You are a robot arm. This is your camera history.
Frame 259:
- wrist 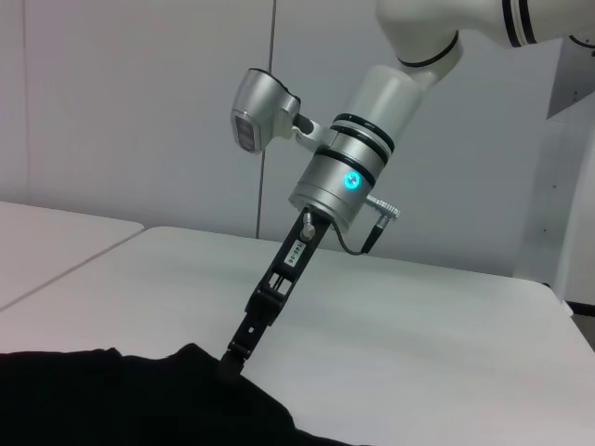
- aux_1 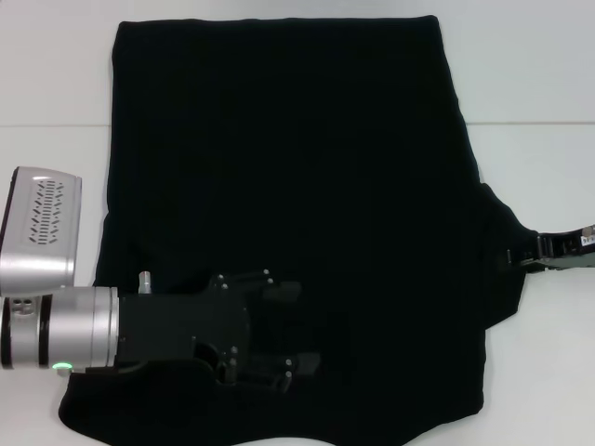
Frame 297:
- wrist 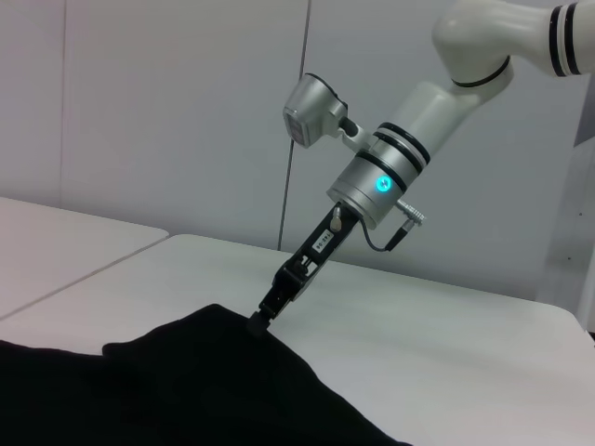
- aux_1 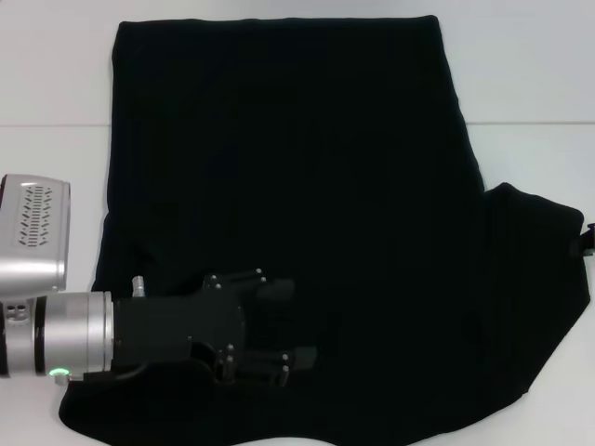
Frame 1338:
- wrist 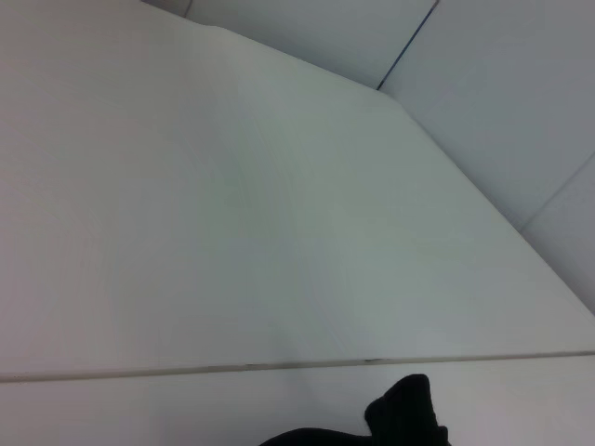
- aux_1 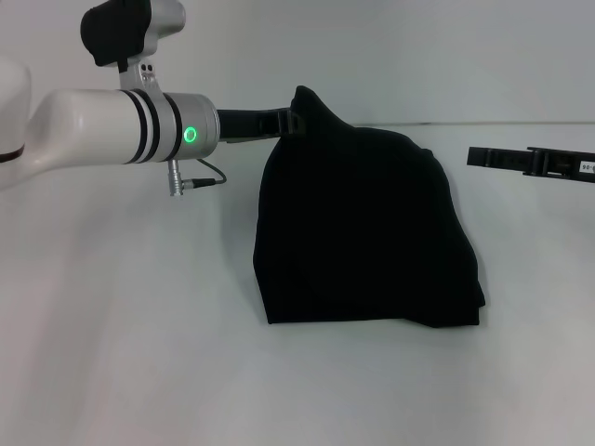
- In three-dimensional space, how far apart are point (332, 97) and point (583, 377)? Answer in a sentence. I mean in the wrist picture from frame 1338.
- Point (332, 97) and point (583, 377) sit about 0.493 m from each other.
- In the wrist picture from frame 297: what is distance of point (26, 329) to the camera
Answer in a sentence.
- The estimated depth of point (26, 329) from the camera is 0.512 m.
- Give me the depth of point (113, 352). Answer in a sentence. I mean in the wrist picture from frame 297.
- Point (113, 352) lies at roughly 0.479 m from the camera.
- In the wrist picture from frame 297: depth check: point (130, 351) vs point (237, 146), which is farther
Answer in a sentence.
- Seen from the camera, of point (130, 351) and point (237, 146) the further one is point (237, 146).
